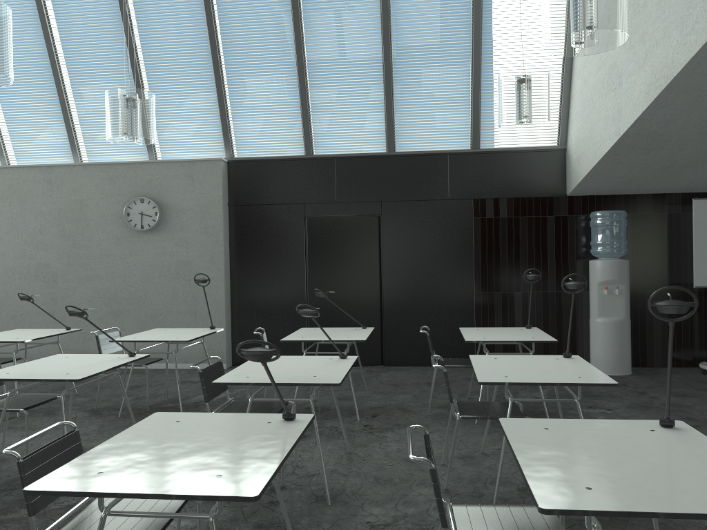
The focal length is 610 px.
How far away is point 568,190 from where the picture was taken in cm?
699

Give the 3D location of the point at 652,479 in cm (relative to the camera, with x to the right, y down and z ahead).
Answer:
(87, 62, 178)

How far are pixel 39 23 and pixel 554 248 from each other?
659 cm

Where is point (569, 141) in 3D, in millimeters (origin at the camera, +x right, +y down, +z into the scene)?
(2437, -1387, 6893)

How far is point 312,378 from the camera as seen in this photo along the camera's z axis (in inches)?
132

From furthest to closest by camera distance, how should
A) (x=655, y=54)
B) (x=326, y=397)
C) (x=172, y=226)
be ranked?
1. (x=172, y=226)
2. (x=326, y=397)
3. (x=655, y=54)

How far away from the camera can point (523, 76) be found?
4.25 m

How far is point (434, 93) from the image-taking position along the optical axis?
706 centimetres

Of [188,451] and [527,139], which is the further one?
[527,139]

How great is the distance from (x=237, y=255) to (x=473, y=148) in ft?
10.2

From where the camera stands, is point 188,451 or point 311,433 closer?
point 188,451

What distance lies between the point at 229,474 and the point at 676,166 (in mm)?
5608

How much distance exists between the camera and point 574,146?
6676 millimetres

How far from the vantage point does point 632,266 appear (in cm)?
697

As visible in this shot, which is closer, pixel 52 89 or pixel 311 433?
pixel 311 433

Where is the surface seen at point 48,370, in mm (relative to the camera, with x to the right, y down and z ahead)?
(-1863, 644, 3743)

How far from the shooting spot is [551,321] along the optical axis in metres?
7.09

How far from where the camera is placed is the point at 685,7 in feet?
12.7

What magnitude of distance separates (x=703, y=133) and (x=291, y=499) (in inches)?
171

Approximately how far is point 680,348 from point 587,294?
46.5 inches

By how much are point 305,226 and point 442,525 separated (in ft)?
19.0

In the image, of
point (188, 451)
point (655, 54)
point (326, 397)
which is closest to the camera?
point (188, 451)

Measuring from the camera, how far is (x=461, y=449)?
4.16 m
